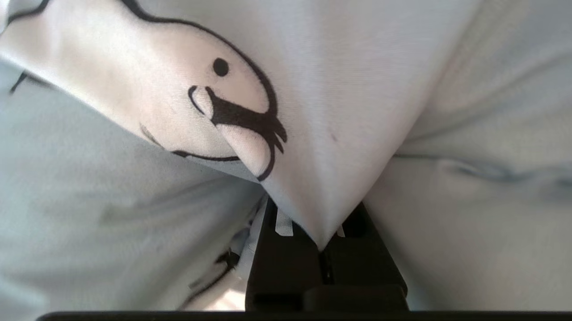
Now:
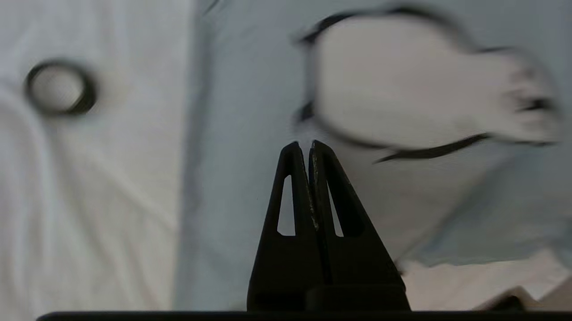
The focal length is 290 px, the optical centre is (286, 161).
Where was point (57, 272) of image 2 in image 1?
out of view
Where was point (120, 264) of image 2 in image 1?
out of view
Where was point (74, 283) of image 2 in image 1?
out of view
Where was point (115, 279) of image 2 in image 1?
out of view
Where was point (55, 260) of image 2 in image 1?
out of view
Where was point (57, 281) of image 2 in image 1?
out of view
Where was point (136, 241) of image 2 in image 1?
out of view
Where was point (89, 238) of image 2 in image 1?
out of view
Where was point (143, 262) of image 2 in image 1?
out of view
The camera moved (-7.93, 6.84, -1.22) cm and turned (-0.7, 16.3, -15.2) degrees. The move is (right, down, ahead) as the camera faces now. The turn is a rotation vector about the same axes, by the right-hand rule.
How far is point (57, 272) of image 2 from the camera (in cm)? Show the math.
Same point in image 1: out of view, so can't triangulate
Depth by eye ≈ 29.7 cm
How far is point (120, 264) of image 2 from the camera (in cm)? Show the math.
Same point in image 1: out of view, so can't triangulate
Depth by eye ≈ 31.3 cm
